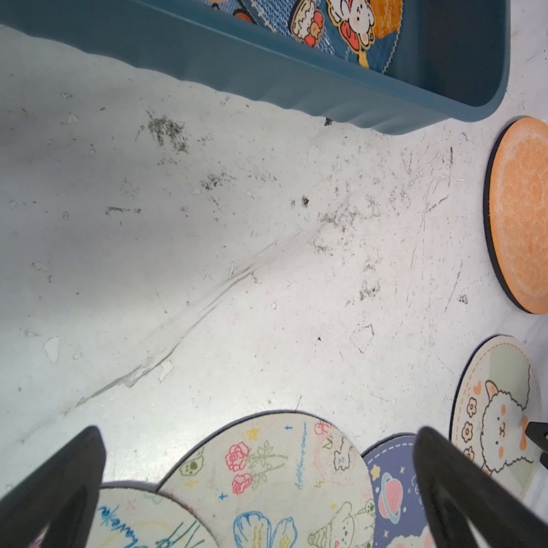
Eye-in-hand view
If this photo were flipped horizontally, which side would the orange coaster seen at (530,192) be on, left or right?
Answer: Left.
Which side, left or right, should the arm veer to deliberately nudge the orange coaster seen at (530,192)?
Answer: Right.
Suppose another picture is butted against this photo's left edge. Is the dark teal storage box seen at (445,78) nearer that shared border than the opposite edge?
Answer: No.
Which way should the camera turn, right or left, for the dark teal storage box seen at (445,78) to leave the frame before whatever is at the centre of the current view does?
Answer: Left.
